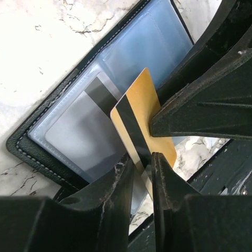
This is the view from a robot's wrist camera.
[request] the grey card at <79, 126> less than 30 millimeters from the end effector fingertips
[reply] Nope.
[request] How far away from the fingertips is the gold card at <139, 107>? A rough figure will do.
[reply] Roughly 33 millimeters.
